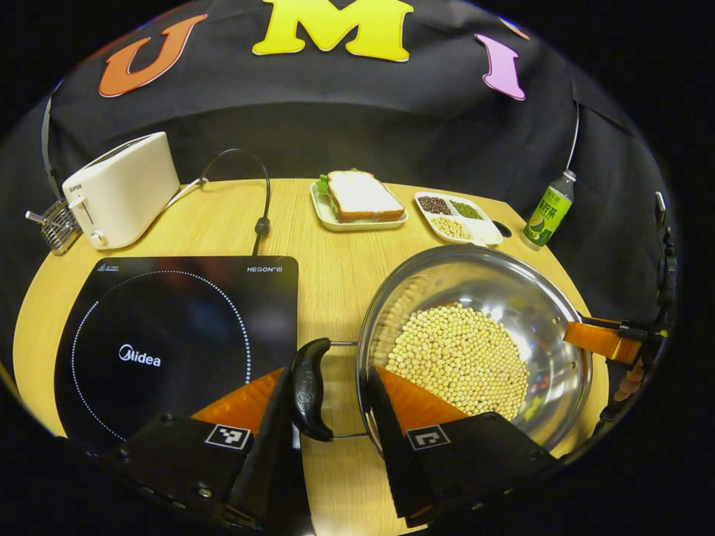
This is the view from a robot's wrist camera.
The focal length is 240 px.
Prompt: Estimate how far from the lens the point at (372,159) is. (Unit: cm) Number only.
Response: 51.3

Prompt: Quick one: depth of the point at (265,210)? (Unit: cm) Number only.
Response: 34.5

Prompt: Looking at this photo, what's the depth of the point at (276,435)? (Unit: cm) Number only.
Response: 7.2

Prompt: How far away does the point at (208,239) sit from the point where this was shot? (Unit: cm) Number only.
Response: 28.4

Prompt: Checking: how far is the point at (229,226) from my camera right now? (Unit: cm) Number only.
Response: 30.9

